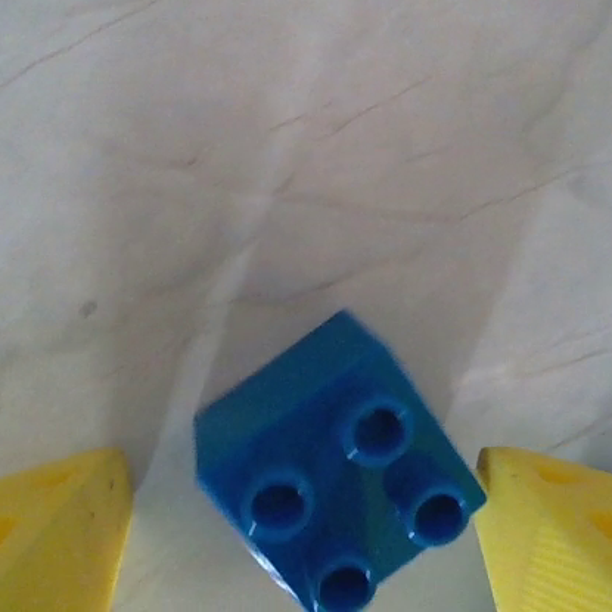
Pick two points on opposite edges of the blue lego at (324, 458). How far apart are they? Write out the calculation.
True size ≈ 3.4 cm
Endpoints: (260, 371), (403, 564)
Apparent size = √((403 − 260)² + (564 − 371)²) = 240 px
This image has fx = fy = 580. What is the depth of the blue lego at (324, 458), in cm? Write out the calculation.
Distance = focal length × true size / apparent size = 580 × 3.4 / 240 = 8.2 cm
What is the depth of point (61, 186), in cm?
8.5
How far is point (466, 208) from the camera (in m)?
0.098
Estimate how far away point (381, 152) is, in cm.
9.4
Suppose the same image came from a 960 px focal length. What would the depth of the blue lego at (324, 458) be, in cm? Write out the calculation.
Distance = focal length × true size / apparent size = 960 × 3.4 / 240 = 13.6 cm
